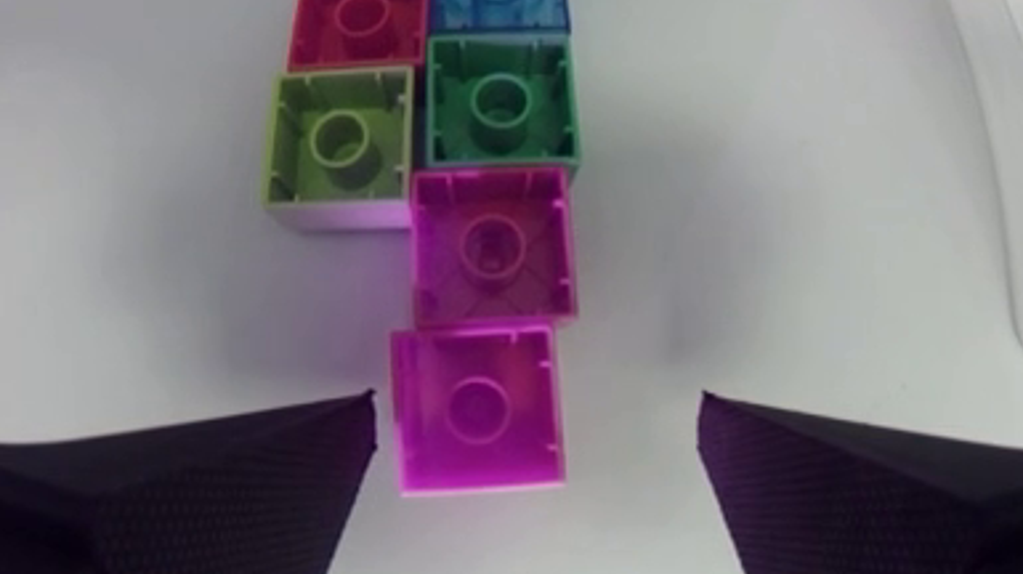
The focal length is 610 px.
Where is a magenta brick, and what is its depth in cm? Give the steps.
Pixel: (476, 373)
Edges: (471, 328), (483, 487)
Size in pixels = √((483 - 471)² + (487 - 328)²) = 159 px
Real size ≈ 3.1 cm
Depth = focal length × real size / size in pixels = 610 × 3.1 / 159 = 11.9 cm
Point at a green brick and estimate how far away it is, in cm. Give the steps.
Pixel: (500, 81)
Edges: (428, 101), (574, 104)
Size in pixels = √((574 - 428)² + (104 - 101)²) = 146 px
Real size ≈ 3.2 cm
Depth = focal length × real size / size in pixels = 610 × 3.2 / 146 = 13.4 cm
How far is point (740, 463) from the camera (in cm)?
8.7
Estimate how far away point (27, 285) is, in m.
0.125
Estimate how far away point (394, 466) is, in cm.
12.8
